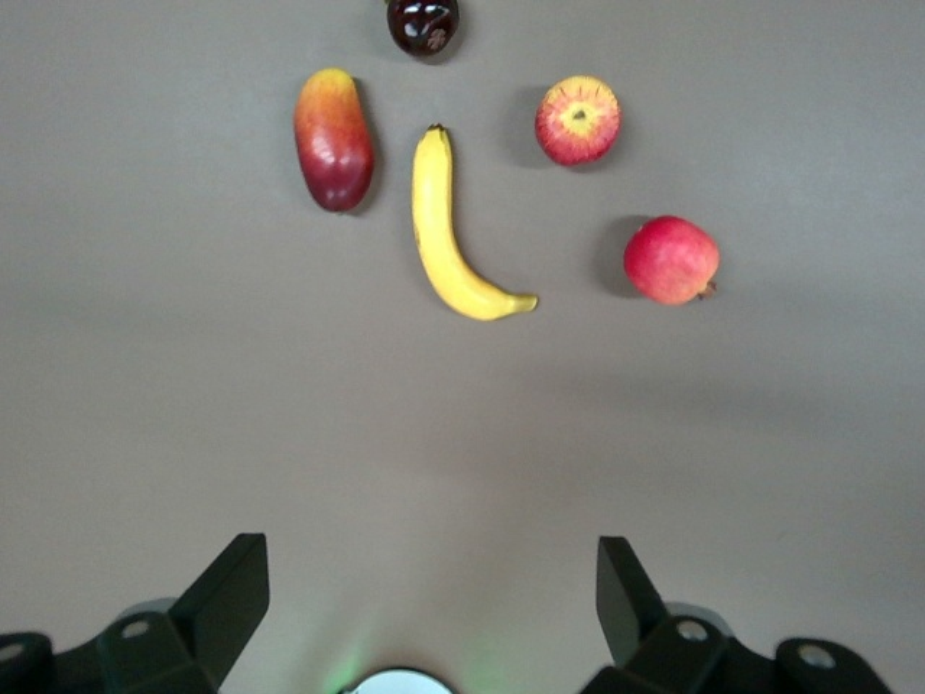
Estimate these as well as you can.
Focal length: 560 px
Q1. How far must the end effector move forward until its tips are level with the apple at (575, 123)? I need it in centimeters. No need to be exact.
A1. 31 centimeters

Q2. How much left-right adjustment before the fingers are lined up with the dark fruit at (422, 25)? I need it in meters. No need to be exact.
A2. left 0.03 meters

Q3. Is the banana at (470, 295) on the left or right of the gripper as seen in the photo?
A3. right

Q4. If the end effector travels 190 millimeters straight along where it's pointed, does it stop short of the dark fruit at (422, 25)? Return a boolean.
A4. true

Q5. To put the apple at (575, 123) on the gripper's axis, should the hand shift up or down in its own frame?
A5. up

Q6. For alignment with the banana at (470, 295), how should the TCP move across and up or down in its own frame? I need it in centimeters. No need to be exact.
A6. right 1 centimeter, up 8 centimeters

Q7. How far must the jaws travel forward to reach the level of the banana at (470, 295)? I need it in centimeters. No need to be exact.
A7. 37 centimeters

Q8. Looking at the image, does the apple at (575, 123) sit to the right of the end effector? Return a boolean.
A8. true

